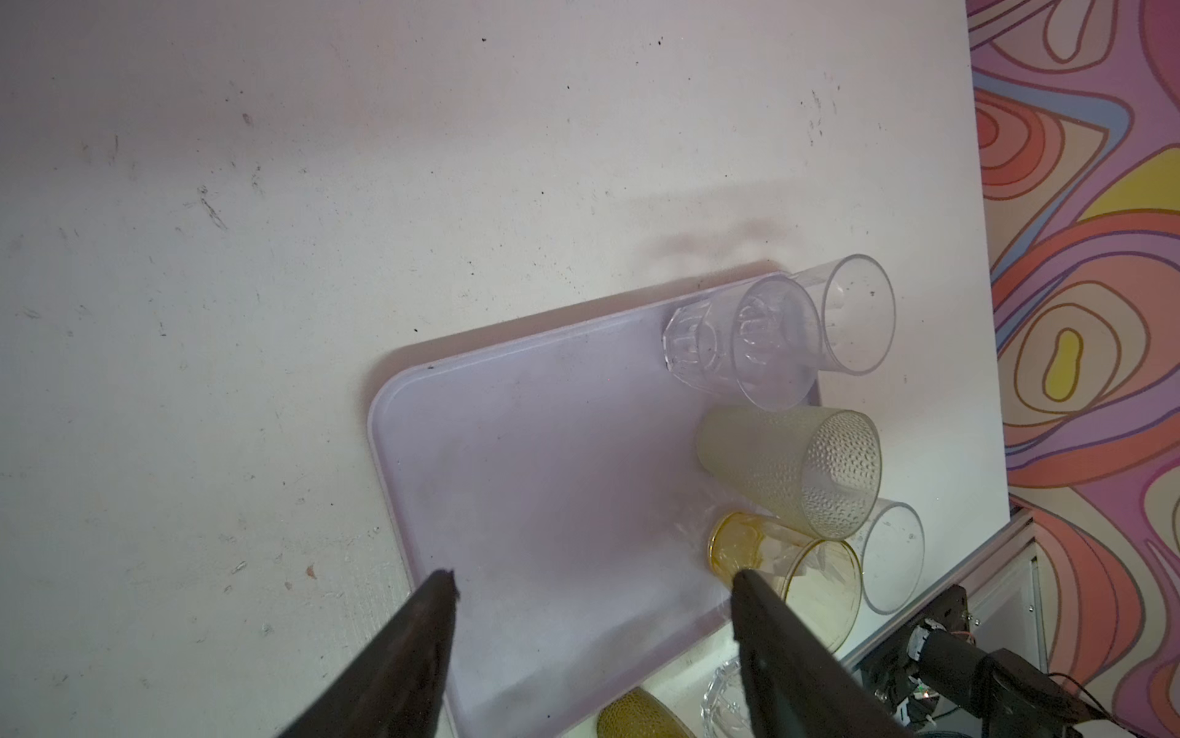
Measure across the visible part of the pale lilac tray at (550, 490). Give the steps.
Physical size ~ 27.1 cm
Opposite edges: (531, 336), (626, 690)
Apparent size = sqrt((626 - 531)**2 + (690 - 336)**2) = 367 px
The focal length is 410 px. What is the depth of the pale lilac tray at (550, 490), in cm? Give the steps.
Distance from the camera = focal length * physical size / apparent size = 410 * 27.1 / 367 = 30.3 cm
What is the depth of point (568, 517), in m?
0.308
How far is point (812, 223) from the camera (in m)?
0.410
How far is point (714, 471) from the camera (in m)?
0.341
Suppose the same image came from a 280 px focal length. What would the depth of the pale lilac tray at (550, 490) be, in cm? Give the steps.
Distance from the camera = focal length * physical size / apparent size = 280 * 27.1 / 367 = 20.7 cm
